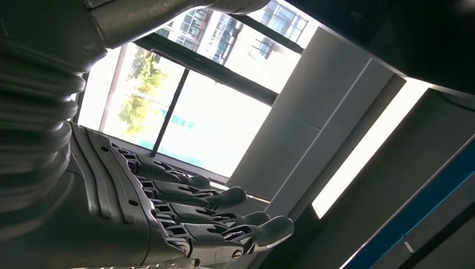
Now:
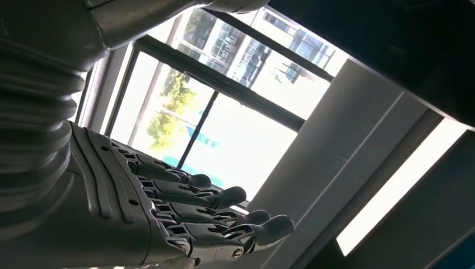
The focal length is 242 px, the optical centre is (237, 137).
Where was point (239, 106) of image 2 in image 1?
[214, 84]
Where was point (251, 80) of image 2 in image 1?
[224, 58]
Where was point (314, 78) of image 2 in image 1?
[286, 51]
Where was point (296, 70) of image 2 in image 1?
[269, 45]
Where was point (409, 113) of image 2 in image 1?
[376, 81]
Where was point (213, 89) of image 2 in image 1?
[184, 68]
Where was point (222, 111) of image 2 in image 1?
[196, 90]
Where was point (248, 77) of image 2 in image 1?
[221, 54]
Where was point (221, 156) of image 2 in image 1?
[198, 136]
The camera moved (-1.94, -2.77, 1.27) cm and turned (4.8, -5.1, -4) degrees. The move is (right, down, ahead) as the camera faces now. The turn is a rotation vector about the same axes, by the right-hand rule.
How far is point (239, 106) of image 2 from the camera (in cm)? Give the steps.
Match in image 1: (214, 84)
Lens distortion: small
Corrected for the turn = (214, 84) rotated by (-4.8, 5.1, 4) degrees = (239, 104)
Parallax in y = 104 - 106 = -2 px, too small to triangulate
Depth by eye ≈ 305.7 cm
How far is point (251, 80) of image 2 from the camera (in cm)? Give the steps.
Match in image 1: (224, 58)
Lens distortion: small
Corrected for the turn = (224, 58) rotated by (-4.8, 5.1, 4) degrees = (250, 80)
Parallax in x = 250 - 251 = -1 px, too small to triangulate
Depth by eye ≈ 295.5 cm
